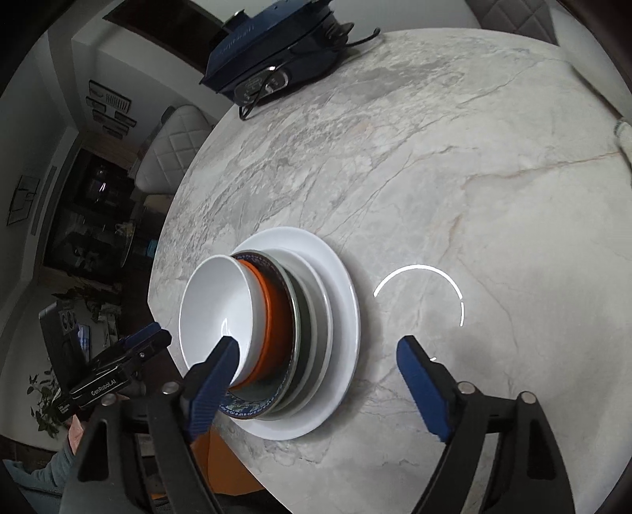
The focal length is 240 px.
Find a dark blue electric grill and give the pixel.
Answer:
[271,46]

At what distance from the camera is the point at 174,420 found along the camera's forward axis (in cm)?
5.6

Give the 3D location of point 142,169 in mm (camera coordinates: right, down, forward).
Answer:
(-802, -479, 819)

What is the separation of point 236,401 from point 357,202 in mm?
224

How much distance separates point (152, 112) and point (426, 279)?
9.738 ft

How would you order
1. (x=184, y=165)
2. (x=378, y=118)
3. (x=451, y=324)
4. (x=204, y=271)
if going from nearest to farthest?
(x=451, y=324)
(x=204, y=271)
(x=378, y=118)
(x=184, y=165)

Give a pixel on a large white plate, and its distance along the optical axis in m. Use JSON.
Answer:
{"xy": [343, 293], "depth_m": 0.194}

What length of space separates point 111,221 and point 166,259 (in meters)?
3.657

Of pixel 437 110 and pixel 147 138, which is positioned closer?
pixel 437 110

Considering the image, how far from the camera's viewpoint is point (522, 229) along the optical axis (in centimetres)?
13.9

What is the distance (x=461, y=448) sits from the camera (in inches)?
1.80

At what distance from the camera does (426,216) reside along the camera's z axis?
0.192 m

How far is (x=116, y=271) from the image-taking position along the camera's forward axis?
124.58 inches

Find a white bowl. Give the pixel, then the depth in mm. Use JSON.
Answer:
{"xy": [213, 309], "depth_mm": 219}

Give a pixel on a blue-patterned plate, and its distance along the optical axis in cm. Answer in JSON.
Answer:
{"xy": [245, 409], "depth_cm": 17.2}

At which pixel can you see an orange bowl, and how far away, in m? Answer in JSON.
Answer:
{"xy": [274, 316], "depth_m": 0.163}

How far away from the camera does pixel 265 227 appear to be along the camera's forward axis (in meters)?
0.310

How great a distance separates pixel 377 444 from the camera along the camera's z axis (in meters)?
0.162

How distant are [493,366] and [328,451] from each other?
0.162 meters

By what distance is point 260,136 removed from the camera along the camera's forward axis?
40.5 centimetres

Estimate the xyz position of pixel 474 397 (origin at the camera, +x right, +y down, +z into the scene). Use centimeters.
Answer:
(5.6, 4.4, 6.4)

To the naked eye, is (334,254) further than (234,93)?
No
